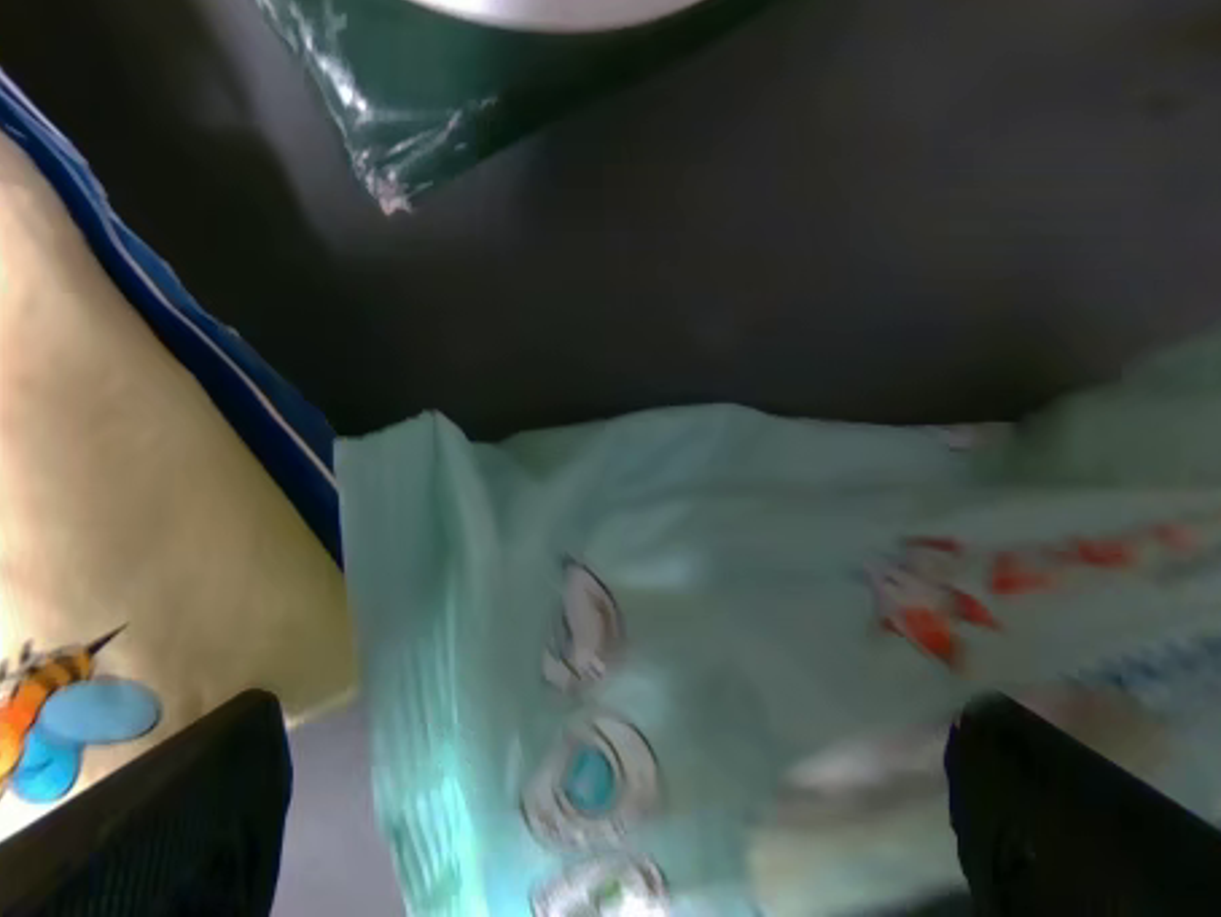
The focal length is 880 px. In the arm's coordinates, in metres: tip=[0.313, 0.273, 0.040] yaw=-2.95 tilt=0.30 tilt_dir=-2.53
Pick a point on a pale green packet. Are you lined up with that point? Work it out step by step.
Pale green packet: at (662, 584)
Spot straight below the gripper: (604, 743)
Gap right in the image ≈ 0.007 m
Gap up in the image ≈ 0.019 m
Image right, in the arm's axes = (cos(yaw), sin(yaw)) = (cos(-2.95), sin(-2.95)) = (-0.982, -0.190)
Image up, in the arm's axes = (-sin(yaw), cos(yaw)) = (0.190, -0.982)
Move = gap right · image right + gap up · image up = 0.007 · (-0.982, -0.190) + 0.019 · (0.190, -0.982) = (-0.003, -0.020) m
New position = tip + move = (0.313, 0.273) + (-0.003, -0.020) = (0.310, 0.253) m
Length of the move = √((-0.003)² + (-0.020)²) = 0.02022 m
Lined up (within 0.02 m)? 0.02022 ≥ 0.02, so no
